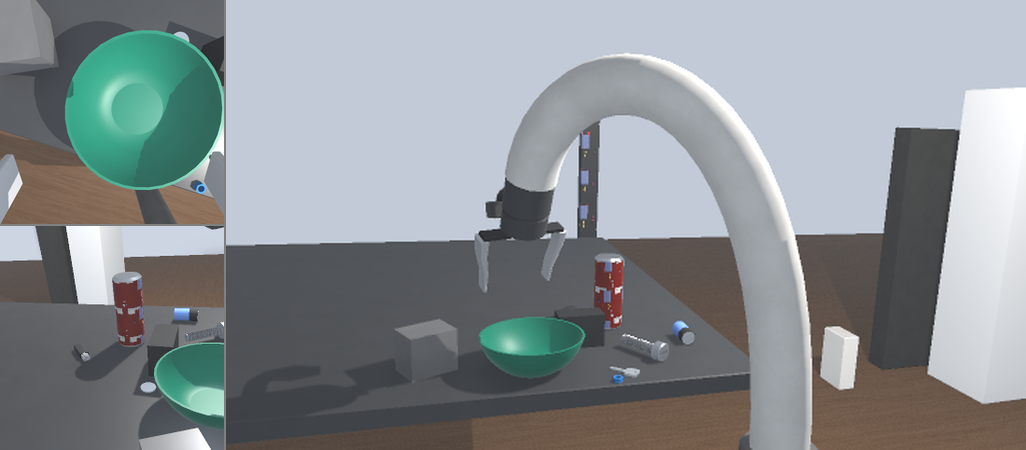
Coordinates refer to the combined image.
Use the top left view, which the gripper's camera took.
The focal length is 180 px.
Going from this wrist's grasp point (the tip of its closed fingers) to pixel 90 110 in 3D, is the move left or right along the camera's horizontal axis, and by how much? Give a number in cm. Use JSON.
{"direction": "left", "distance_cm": 2.6}

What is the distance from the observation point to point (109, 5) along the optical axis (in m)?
0.218

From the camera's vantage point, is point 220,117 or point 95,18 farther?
point 95,18

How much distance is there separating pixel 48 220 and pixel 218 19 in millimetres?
1238

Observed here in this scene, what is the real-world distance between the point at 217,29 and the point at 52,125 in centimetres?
23.8

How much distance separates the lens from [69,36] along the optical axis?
0.220 m

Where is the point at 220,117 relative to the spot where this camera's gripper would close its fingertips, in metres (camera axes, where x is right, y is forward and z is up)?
(0.109, 0.094, 0.023)

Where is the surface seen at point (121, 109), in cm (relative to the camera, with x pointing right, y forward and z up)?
(1.2, 22.8, 0.4)

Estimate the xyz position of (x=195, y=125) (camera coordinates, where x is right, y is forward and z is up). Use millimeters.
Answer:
(96, 209, -15)

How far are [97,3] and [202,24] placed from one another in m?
0.131

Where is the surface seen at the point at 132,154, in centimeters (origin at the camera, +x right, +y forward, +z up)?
(2.5, 22.3, -5.2)

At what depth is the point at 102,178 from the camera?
186 mm

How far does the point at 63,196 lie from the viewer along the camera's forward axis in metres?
1.053

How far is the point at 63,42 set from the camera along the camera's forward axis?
22.1 centimetres

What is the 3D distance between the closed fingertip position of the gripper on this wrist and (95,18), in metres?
0.192

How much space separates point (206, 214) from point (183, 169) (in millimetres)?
1170

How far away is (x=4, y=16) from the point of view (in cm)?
15.5

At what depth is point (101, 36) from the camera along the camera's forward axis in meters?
0.222

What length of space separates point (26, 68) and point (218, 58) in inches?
8.07

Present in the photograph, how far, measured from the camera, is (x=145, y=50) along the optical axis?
19.6 centimetres

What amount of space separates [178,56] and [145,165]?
0.127m

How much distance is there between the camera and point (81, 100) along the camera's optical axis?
0.649 ft
